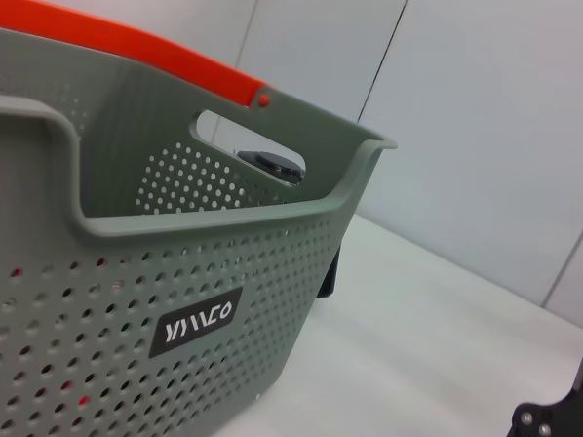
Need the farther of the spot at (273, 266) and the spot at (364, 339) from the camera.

It would be the spot at (364, 339).

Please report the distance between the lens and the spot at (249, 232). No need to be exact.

Roughly 10 inches from the viewpoint.

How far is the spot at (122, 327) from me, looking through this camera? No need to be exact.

Depth: 9 inches.

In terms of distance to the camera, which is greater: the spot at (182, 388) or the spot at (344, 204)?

The spot at (344, 204), it's more distant.

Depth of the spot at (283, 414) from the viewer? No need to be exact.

16 inches, roughly.

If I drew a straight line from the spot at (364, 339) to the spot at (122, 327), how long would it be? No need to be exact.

Best guess: 14 inches.

